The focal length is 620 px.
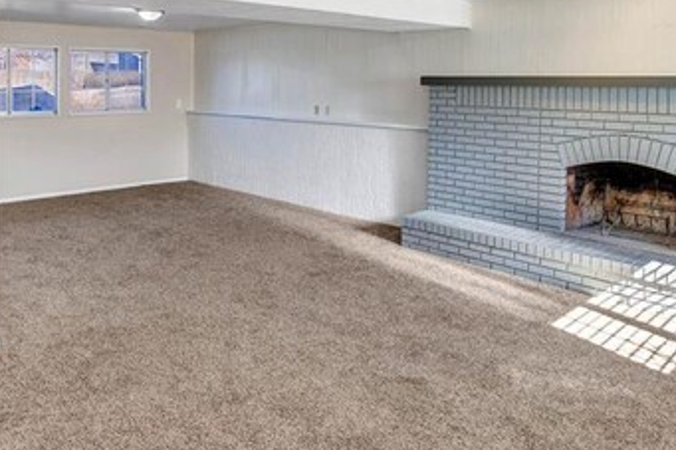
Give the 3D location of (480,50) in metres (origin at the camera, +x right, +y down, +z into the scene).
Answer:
(1.25, -1.54, 5.42)

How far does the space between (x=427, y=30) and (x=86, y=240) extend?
3.72 m

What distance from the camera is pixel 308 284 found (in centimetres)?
460

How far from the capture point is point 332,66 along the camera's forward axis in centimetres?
687

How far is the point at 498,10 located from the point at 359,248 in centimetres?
238

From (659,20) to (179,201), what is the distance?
5.34 m

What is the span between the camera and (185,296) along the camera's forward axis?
4280 millimetres

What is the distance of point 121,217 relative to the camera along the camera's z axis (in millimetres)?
6587

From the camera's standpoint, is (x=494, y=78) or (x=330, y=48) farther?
(x=330, y=48)

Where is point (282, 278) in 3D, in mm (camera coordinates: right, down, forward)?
(-426, 387, 4722)

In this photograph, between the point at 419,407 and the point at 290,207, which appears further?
the point at 290,207

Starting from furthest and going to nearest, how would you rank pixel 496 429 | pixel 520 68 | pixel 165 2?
pixel 520 68 > pixel 165 2 > pixel 496 429

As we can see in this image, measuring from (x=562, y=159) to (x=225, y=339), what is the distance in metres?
3.10

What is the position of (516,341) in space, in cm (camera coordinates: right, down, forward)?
(100, 64, 370)

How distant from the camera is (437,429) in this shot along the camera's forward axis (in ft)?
9.07

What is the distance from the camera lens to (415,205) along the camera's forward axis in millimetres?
6336

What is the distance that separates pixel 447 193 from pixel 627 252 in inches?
64.2

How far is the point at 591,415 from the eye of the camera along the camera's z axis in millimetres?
2920

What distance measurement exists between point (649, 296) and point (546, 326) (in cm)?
84

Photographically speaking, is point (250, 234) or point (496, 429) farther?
point (250, 234)

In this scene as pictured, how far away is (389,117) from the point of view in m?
6.40

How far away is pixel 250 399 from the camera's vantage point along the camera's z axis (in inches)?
116

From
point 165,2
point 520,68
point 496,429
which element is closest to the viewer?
point 496,429
